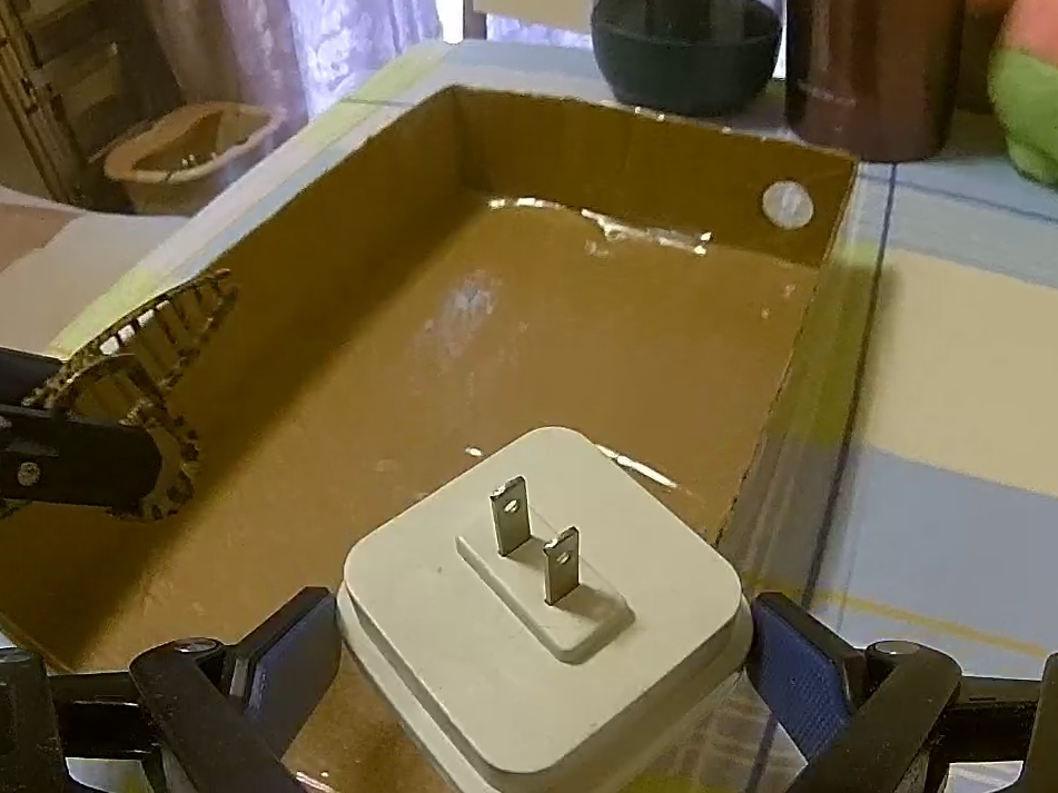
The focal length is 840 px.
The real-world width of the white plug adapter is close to 5.3 centimeters.
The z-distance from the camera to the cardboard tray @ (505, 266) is 39.6 centimeters.
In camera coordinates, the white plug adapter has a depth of 11.8 centimeters.
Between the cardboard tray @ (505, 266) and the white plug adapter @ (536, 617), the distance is 29.6 centimeters.
